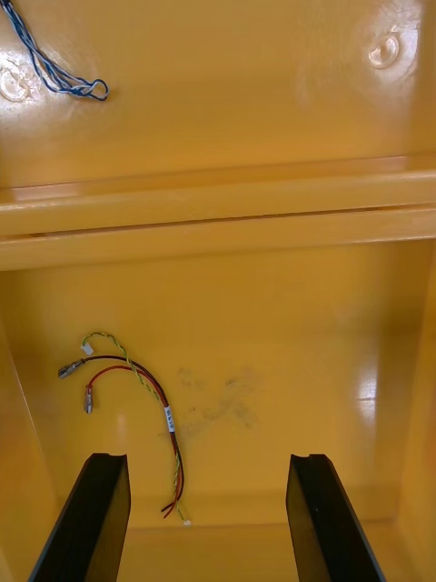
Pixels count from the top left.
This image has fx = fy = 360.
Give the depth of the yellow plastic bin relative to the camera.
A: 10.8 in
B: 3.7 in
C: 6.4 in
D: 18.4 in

C

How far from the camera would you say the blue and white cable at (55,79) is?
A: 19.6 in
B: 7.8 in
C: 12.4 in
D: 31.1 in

B

